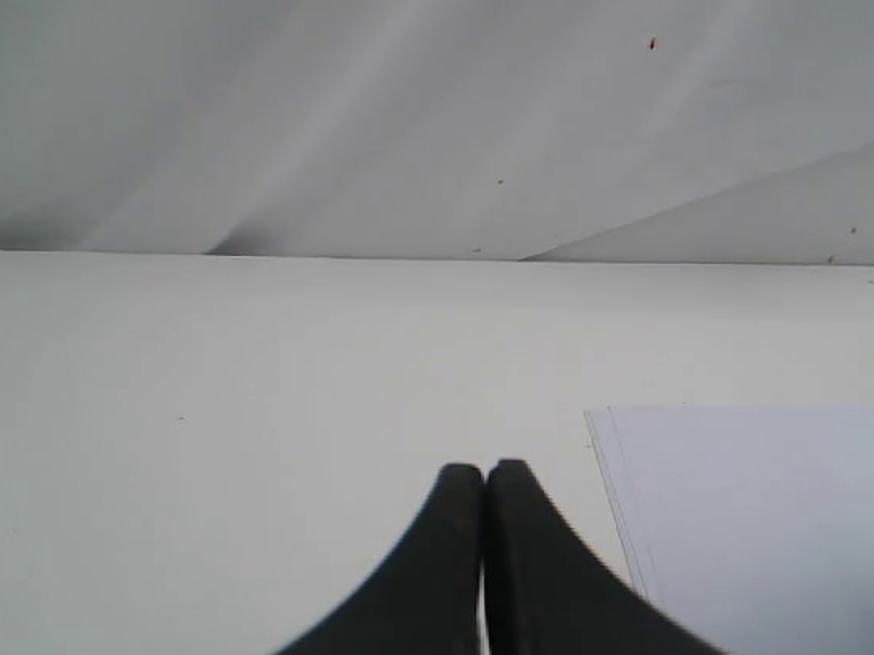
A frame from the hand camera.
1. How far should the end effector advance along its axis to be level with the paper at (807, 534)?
24.7 centimetres.
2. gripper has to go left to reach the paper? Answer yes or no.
No.
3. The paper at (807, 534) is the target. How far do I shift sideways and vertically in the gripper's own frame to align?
Right by 17.1 centimetres and down by 16.6 centimetres.
